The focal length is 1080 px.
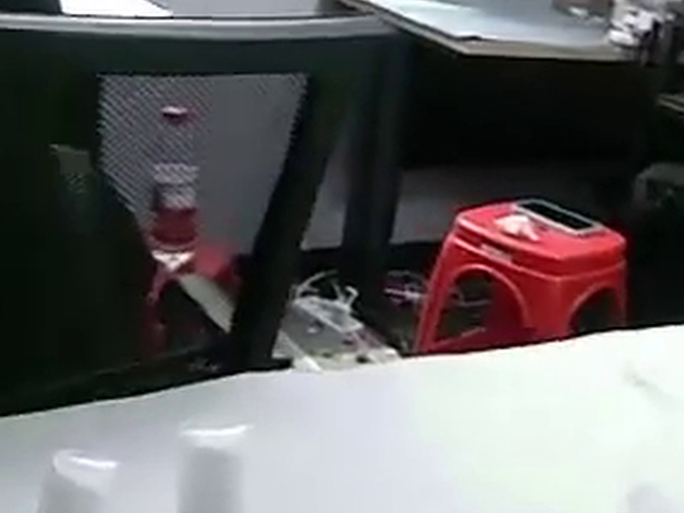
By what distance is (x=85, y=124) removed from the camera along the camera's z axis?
2.022 ft

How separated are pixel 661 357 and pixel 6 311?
16.88 inches

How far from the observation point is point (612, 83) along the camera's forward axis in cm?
250.2

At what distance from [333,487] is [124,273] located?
228 mm

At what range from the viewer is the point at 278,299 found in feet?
2.48

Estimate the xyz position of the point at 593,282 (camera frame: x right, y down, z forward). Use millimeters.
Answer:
(430, 46, 1864)

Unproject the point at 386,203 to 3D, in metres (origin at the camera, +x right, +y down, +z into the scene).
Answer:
(0.096, -0.113, 2.350)

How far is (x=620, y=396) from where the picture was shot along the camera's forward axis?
2.198 feet

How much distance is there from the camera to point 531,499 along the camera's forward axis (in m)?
0.55

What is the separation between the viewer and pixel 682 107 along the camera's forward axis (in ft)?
7.08

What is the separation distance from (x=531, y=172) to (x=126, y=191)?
196.7cm

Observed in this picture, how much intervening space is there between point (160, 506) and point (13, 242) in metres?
0.22

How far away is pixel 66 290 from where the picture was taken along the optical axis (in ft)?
2.22

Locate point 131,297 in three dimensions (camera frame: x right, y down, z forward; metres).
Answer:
(-0.135, 0.026, 0.695)

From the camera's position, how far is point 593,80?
8.179 feet

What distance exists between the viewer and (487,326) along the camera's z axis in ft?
6.33

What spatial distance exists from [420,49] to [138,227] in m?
1.70

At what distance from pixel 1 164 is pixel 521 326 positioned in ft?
4.42
